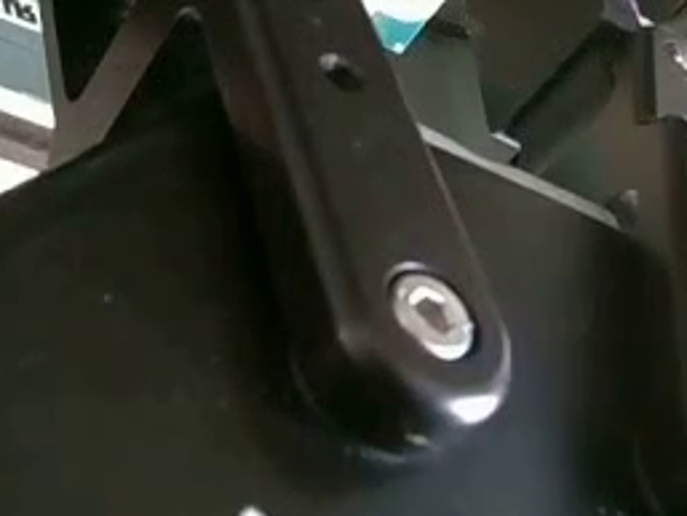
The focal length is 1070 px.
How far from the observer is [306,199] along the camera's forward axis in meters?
0.065

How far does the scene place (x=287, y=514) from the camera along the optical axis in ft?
0.189

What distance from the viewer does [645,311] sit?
84mm

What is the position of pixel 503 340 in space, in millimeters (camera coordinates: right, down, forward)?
(10, 5, 65)

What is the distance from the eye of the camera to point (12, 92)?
0.210 metres

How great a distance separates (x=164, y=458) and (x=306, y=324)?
12mm

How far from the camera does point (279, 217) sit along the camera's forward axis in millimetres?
67

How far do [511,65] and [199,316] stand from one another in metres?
0.078

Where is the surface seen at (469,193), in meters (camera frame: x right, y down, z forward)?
(0.010, -0.005, 0.084)

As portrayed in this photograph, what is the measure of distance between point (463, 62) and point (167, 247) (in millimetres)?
262

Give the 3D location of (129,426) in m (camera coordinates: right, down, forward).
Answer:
(-0.011, 0.009, 0.056)

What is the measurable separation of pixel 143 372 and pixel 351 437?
1.3 cm

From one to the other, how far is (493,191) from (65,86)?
1.69 inches

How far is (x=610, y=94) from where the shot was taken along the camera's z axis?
11.5 centimetres

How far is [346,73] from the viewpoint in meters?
0.076

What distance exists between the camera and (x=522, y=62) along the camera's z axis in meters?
0.129

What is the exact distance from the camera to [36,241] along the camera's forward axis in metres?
0.061

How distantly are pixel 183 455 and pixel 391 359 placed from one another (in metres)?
0.012
